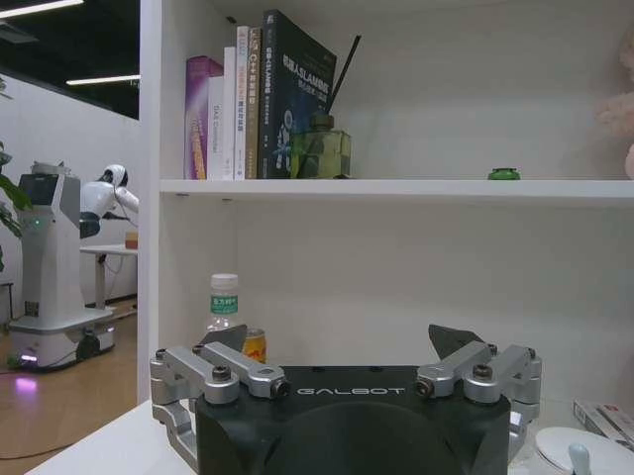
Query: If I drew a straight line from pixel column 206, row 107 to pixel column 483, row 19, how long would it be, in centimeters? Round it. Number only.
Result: 49
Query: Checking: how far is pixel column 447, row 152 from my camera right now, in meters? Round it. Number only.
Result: 0.69
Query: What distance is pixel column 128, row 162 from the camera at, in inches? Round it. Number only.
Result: 183
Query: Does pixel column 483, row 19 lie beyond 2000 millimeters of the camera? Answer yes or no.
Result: No
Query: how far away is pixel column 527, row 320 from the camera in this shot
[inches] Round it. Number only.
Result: 26
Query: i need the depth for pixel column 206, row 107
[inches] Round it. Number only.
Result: 25
